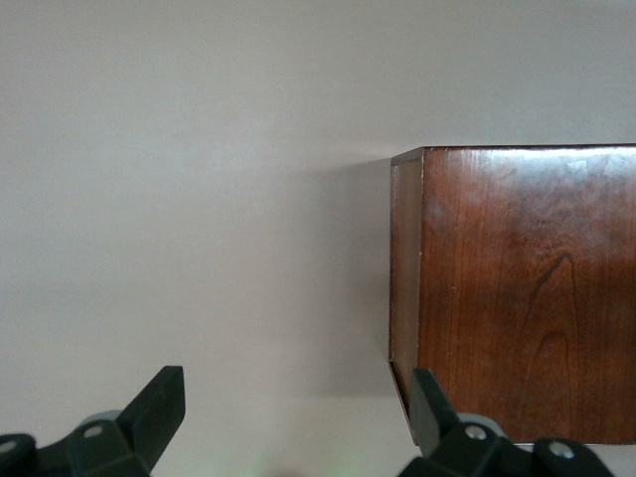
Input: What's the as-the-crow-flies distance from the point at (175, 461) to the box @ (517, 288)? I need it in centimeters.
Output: 65.5
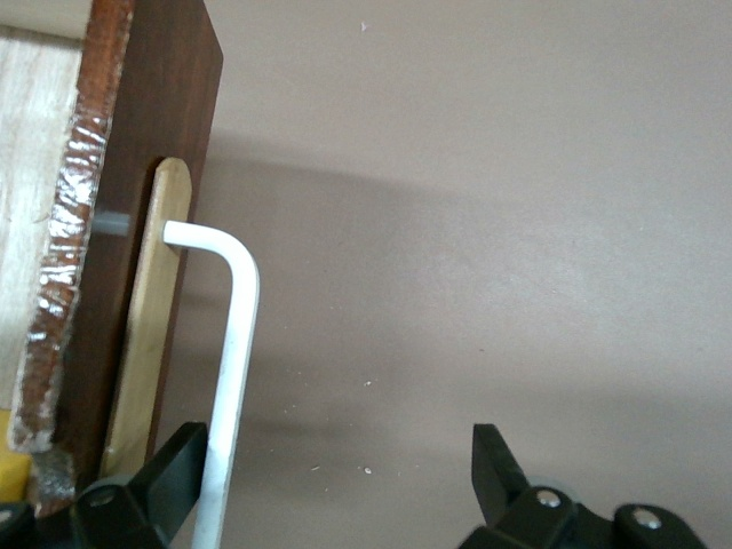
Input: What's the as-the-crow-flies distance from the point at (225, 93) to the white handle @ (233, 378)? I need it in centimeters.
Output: 22.4
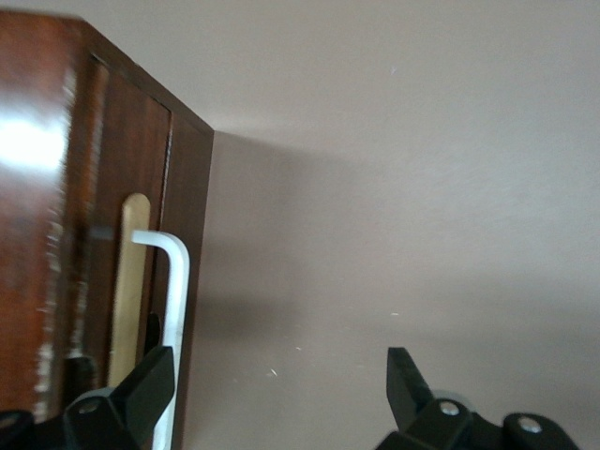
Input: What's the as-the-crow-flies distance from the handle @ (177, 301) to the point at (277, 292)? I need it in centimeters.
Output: 16.2
